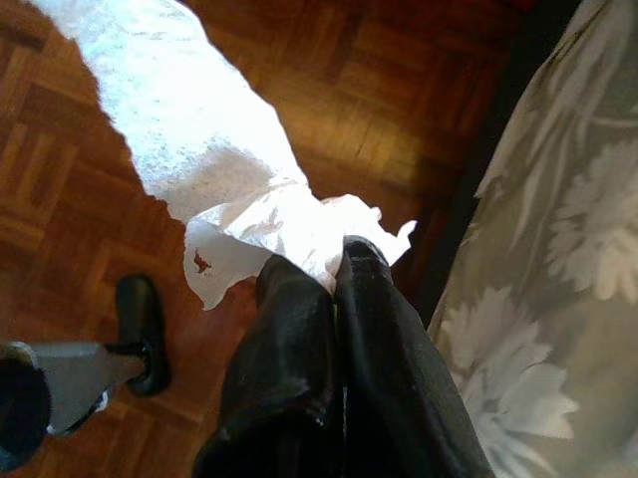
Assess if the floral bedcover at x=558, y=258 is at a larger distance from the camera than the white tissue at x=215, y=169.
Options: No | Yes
Yes
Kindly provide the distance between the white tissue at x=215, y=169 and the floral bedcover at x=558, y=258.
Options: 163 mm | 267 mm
267 mm
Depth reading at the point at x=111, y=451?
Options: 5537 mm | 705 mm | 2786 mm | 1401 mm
705 mm
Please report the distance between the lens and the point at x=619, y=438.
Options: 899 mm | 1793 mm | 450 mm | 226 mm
226 mm
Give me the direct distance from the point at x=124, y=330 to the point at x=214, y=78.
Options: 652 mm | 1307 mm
652 mm
